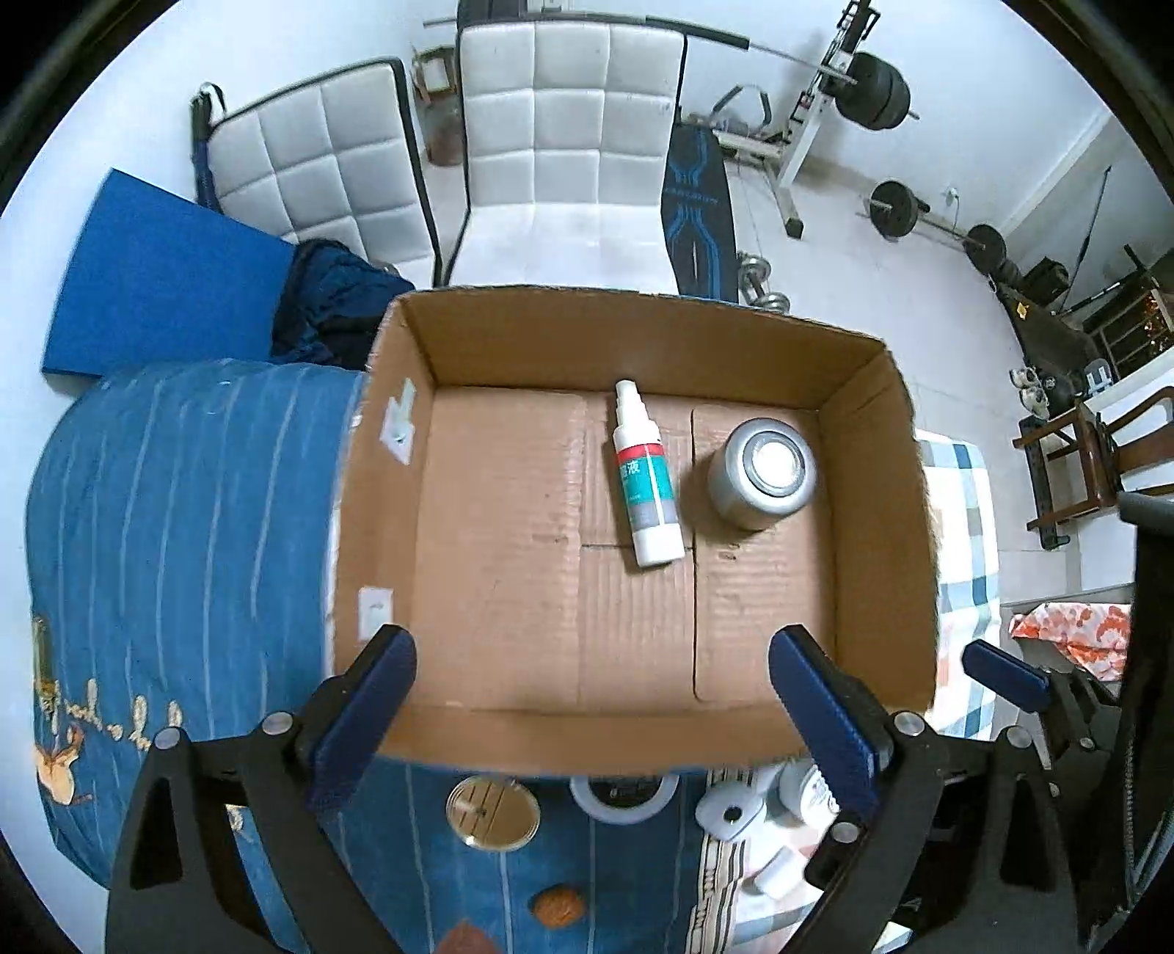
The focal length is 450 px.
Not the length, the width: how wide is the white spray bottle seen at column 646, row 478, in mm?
34 mm
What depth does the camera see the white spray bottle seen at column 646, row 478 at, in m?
0.30 m
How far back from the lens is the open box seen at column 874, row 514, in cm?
28 cm
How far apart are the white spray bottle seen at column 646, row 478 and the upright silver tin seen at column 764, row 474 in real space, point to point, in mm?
79 mm
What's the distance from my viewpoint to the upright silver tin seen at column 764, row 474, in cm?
28 cm
